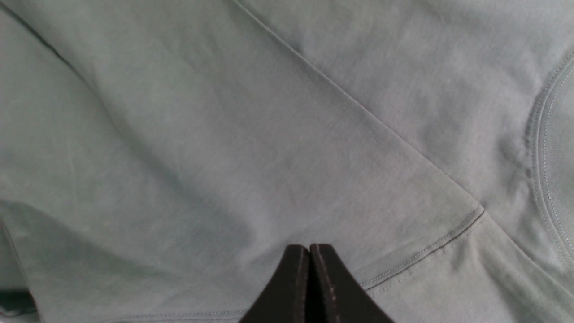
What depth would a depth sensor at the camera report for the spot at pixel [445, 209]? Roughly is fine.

24 centimetres.

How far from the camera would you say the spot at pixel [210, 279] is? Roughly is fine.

23 centimetres.

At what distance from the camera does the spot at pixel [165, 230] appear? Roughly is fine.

23 centimetres.

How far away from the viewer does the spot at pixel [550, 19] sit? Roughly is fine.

24 centimetres.

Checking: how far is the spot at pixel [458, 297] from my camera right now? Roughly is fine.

23 centimetres.

